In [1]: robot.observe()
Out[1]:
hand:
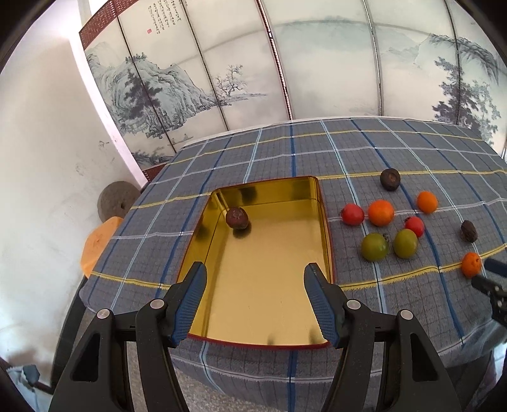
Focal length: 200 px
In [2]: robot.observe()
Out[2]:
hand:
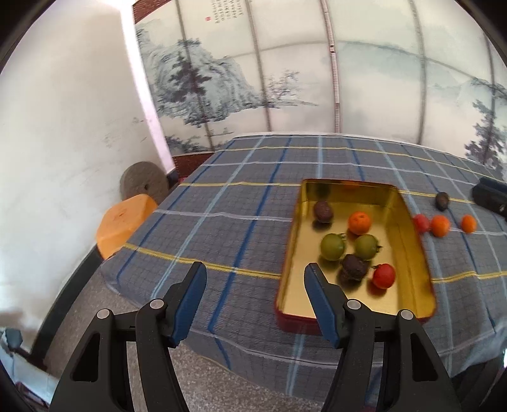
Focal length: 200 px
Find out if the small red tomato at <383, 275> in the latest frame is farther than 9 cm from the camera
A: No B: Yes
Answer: B
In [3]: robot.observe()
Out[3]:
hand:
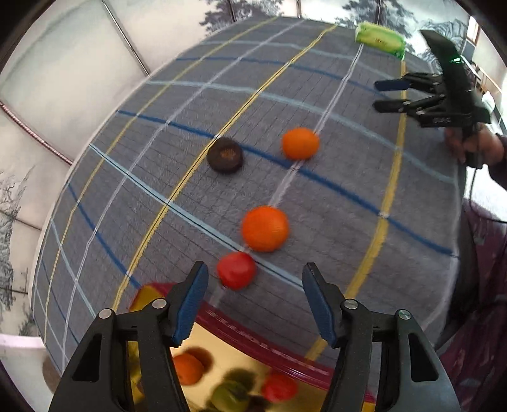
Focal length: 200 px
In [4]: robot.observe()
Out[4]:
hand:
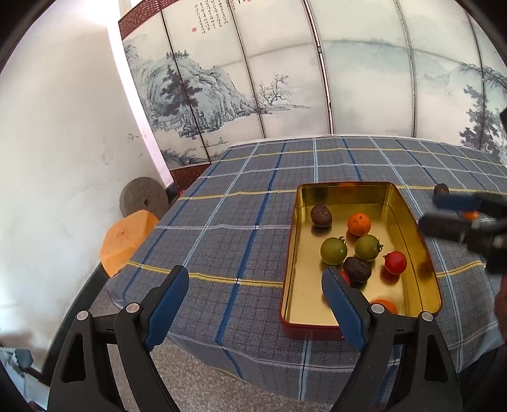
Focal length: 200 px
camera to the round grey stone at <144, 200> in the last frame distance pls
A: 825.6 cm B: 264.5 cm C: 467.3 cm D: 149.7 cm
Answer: D
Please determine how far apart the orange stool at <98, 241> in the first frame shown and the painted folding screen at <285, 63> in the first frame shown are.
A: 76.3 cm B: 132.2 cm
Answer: B
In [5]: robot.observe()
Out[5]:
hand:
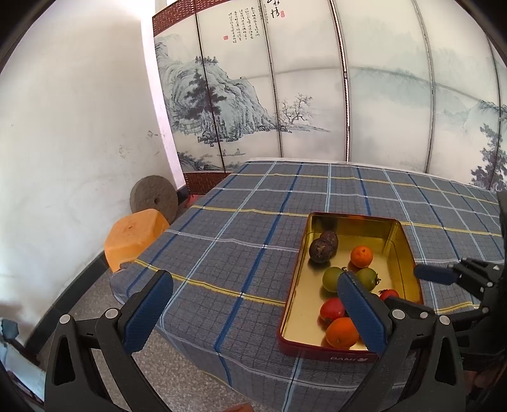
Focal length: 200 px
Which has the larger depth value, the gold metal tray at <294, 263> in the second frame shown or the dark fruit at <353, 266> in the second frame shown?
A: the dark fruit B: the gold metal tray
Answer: B
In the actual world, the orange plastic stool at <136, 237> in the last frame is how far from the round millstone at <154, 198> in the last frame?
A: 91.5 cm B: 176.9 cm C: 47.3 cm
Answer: A
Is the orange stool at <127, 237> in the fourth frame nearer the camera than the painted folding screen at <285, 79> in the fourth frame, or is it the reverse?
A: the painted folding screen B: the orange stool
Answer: B
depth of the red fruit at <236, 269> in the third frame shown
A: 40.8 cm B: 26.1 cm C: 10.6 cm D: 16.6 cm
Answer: D
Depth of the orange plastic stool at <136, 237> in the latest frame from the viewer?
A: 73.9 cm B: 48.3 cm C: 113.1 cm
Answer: A
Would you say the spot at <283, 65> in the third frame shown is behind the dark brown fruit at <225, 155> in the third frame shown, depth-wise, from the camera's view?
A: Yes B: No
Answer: A
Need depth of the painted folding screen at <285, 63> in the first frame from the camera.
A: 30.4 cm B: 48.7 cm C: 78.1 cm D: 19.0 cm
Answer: C
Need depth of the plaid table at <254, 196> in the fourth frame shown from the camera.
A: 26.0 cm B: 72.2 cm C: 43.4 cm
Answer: C
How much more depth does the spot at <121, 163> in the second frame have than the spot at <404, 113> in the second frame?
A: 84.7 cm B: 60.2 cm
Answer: B
